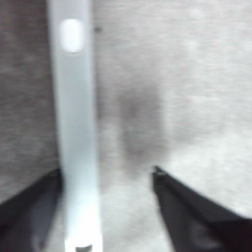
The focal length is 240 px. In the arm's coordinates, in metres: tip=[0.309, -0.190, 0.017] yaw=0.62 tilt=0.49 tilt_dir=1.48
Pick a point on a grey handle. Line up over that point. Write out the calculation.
Grey handle: at (74, 132)
Spot straight below the gripper: (101, 171)
Error right in the image ≈ -0.020 m
Error up in the image ≈ 0.024 m
Image right, in the arm's axes = (cos(yaw), sin(yaw)) = (cos(0.62), sin(0.62)) = (0.814, 0.581)
Image up, in the arm's axes = (-sin(yaw), cos(yaw)) = (-0.581, 0.814)
Move = error right × image right + error up × image up = -0.020 × (0.814, 0.581) + 0.024 × (-0.581, 0.814) = (-0.030, 0.008) m
Target = tip + move = (0.309, -0.190) + (-0.030, 0.008) = (0.279, -0.182) m
Distance to move = √((-0.030)² + 0.008²) = 0.031 m
Lined up before the move (within 0.02 m)? 0.031 ≥ 0.02, so no
